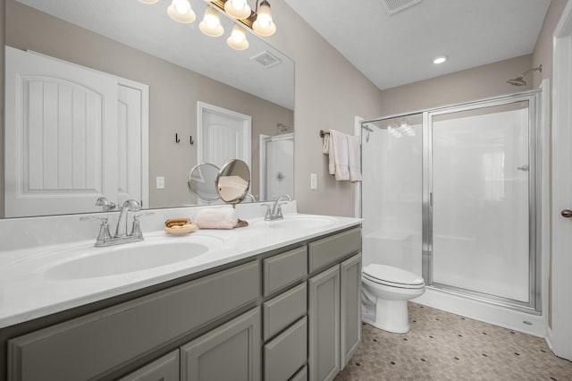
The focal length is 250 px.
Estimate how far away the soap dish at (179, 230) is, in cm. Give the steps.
Opposite edges: (164, 231), (198, 228)
Real size ≈ 14.3 cm
Size in pixels = √((198 - 164)² + (231 - 228)²) = 34 px
Depth = focal length · real size / size in pixels = 250 · 14.3 / 34 = 105.1 cm
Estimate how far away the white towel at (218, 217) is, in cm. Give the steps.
Opposite edges: (194, 217), (238, 217)
Real size ≈ 21.0 cm
Size in pixels = 238 - 194 = 44 px
Depth = focal length · real size / size in pixels = 250 · 21.0 / 44 = 119.3 cm
